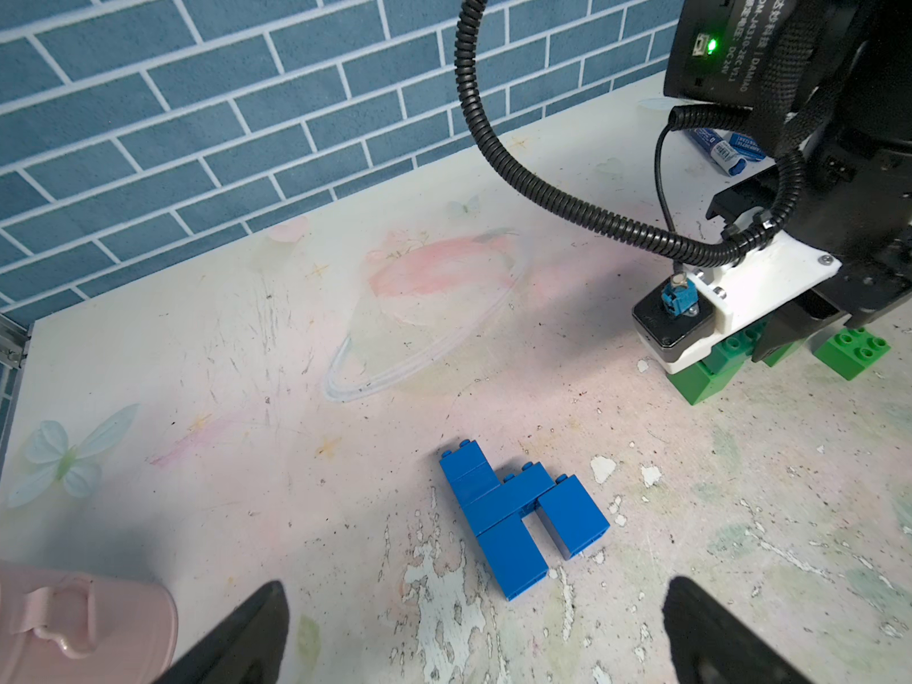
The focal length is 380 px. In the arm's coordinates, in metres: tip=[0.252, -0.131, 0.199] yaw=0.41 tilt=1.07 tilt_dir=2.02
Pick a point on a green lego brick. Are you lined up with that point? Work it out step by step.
Green lego brick: pixel (850, 350)
Going straight down, the gripper lands at: (500, 622)
Offset right in the image ≈ 0.285 m
Offset up in the image ≈ 0.167 m
Image right, in the arm's axes = (cos(yaw), sin(yaw)) = (cos(0.41), sin(0.41)) = (0.917, 0.399)
Image up, in the arm's axes = (-sin(yaw), cos(yaw)) = (-0.399, 0.917)
Move = offset right × image right + offset up × image up = 0.285 × (0.917, 0.399) + 0.167 × (-0.399, 0.917) = (0.195, 0.267) m
Goal = tip + move = (0.252, -0.131) + (0.195, 0.267) = (0.447, 0.136) m
Distance to move = √(0.195² + 0.267²) = 0.331 m
Lined up (within 0.02 m)? 0.331 ≥ 0.02, so no
